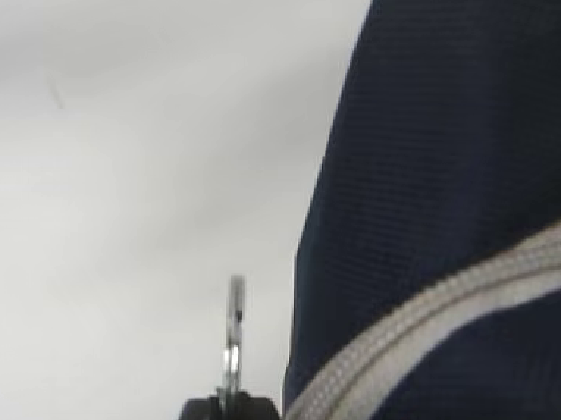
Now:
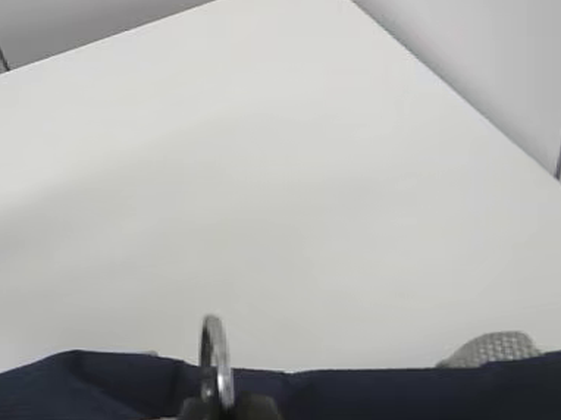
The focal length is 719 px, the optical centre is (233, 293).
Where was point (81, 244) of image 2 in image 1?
[194, 16]
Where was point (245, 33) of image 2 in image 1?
out of view
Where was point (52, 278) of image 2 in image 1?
[171, 52]
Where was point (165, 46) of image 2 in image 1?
out of view
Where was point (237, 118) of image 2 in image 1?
out of view
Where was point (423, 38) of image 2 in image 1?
out of view
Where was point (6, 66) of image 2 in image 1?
out of view
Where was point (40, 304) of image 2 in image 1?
[166, 78]
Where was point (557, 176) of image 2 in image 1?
out of view
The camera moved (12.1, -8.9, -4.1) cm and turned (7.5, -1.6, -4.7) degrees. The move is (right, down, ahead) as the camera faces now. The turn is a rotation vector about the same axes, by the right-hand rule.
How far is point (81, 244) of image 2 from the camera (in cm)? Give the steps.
Match in image 1: (194, 16)
Lens distortion: small
Corrected for the turn = (194, 16) rotated by (-7.5, 1.6, 4.7) degrees = (233, 118)
Disparity in x = 233 − 81 = 152 px
Pixels from centre = 233 − 233 = 0 px
Depth = (focal length × move right − pixels from centre × move ahead) / disparity = (719 × 12.1 − 0 × (-4.1)) / 152 = (8699.9 − 0) / 152 = 8699.9 / 152 = 57.2 cm
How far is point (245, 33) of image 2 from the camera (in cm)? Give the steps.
Match in image 1: out of view, so can't triangulate
Depth by eye ≈ 75.3 cm
